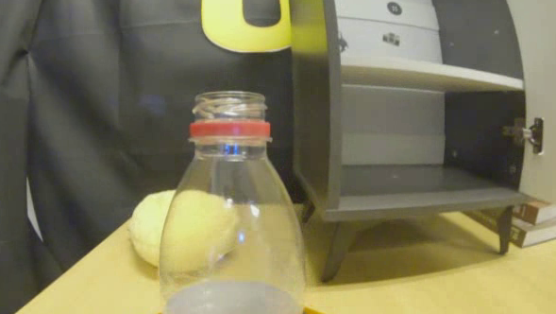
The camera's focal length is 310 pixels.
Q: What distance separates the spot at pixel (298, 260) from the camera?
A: 0.108 metres
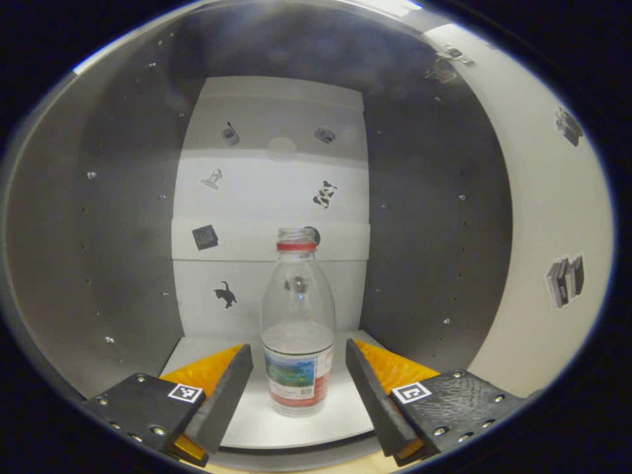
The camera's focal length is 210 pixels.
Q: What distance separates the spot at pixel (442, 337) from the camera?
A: 0.204 metres
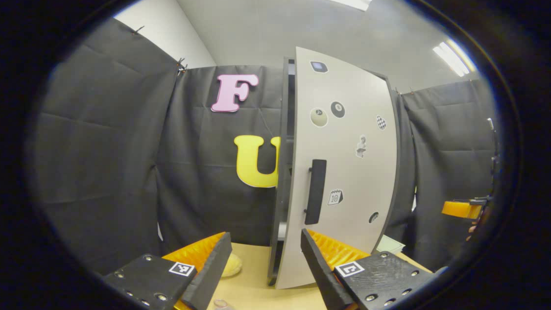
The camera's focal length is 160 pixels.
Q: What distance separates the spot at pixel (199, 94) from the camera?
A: 0.922 metres
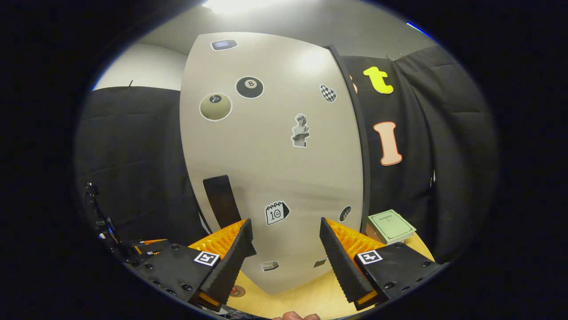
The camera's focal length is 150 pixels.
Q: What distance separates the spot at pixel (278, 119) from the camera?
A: 0.207 metres
